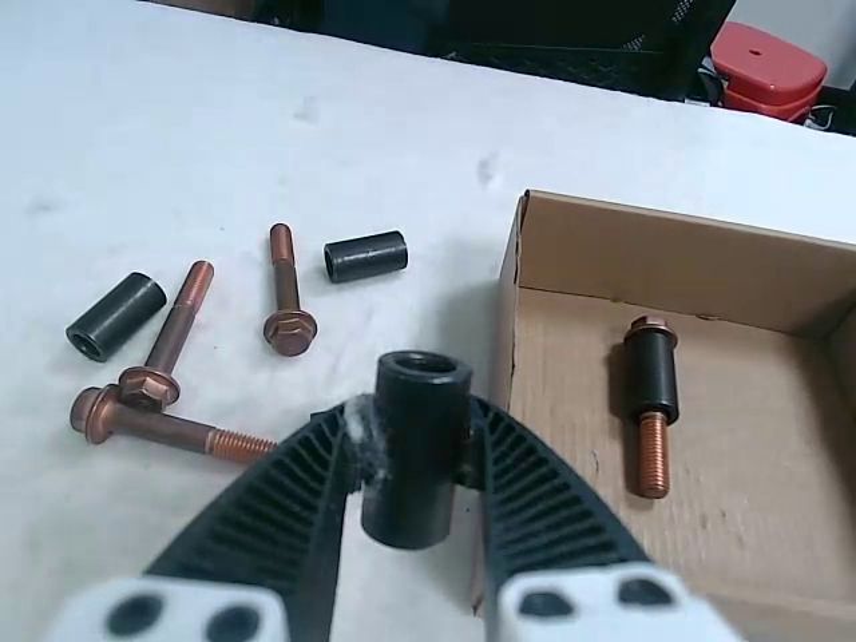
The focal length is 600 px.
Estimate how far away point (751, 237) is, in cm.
24.3
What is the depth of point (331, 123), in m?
0.370
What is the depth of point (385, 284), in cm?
27.7
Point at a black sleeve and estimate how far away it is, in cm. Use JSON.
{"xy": [419, 380], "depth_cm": 11.7}
